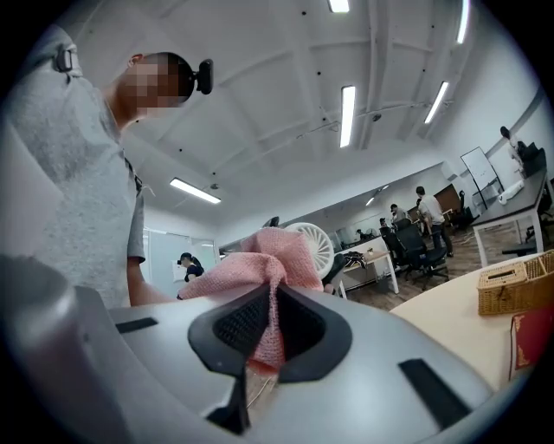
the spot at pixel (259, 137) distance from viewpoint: 2.67 m
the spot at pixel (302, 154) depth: 3.39 m
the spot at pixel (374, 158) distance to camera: 3.10 m
